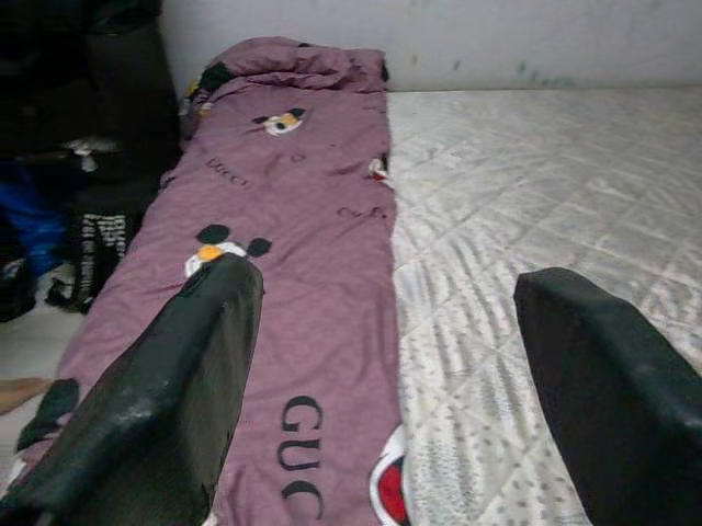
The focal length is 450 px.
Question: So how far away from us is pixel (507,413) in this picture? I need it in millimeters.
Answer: 499 mm.

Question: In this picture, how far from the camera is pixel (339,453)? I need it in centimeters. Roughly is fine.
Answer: 44 cm.

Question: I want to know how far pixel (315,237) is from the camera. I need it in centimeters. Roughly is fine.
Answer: 73 cm.

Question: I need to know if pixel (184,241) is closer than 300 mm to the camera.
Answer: No.

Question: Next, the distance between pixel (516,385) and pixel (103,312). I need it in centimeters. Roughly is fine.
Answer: 55 cm.

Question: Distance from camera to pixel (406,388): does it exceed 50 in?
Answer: No.

